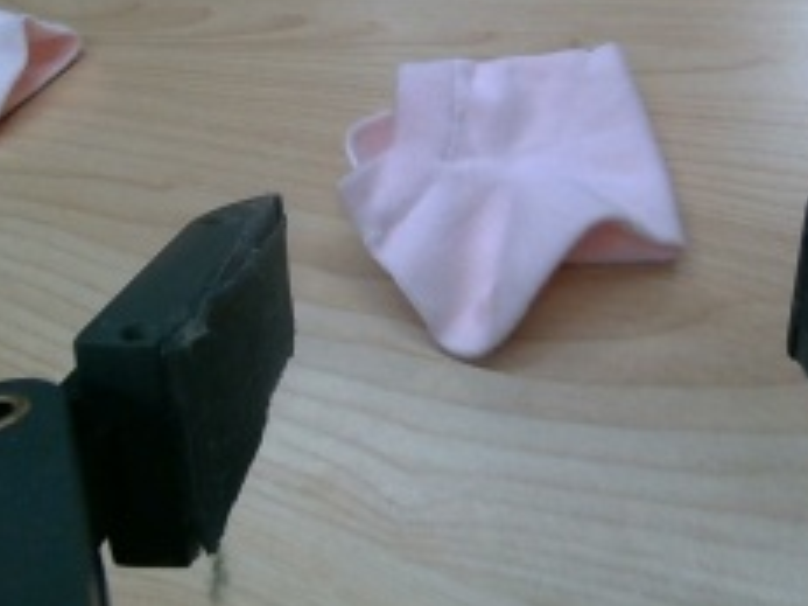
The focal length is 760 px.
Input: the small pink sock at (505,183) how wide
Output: around 93 mm
